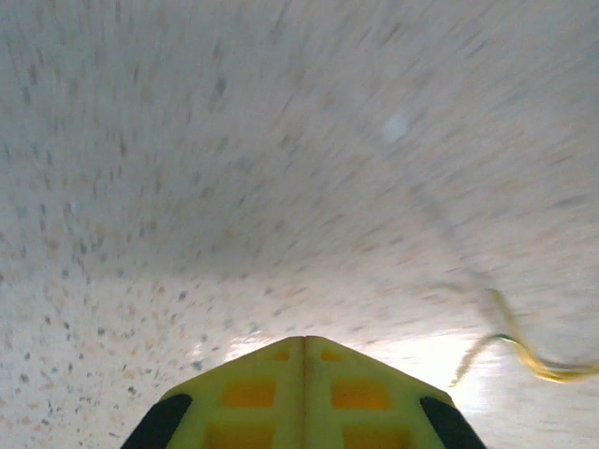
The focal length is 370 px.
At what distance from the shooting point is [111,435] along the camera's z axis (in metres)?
0.143

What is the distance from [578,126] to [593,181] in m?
0.021

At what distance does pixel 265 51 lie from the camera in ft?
0.410

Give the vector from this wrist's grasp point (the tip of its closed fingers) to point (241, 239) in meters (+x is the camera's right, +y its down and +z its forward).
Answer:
(-0.023, -0.028, 0.041)

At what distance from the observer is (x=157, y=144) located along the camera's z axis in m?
0.128

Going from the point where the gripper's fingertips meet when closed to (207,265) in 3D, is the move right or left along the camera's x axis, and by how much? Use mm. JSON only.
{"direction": "left", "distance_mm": 35}

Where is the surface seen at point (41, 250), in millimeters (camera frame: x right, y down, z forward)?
(-95, 10, 132)

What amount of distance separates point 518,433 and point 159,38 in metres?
0.205

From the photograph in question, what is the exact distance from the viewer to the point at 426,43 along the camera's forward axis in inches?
4.97

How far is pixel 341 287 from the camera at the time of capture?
0.138m

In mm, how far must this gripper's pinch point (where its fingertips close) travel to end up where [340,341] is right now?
51

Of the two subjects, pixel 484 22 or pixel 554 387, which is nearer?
pixel 484 22

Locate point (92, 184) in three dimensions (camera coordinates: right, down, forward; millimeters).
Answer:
(-74, -14, 130)

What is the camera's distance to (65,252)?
133 millimetres

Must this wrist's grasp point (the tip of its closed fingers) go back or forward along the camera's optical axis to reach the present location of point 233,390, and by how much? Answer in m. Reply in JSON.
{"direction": "back", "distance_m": 0.023}

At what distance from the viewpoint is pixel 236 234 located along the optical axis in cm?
13.4

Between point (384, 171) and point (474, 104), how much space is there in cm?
4.0

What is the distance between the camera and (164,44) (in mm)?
124

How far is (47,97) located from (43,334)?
0.087 metres

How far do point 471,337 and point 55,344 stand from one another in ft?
0.527

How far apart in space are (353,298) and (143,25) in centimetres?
12.2

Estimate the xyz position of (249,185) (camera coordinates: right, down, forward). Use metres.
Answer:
(-0.018, -0.014, 0.131)

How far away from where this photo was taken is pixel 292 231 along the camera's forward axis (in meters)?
0.134
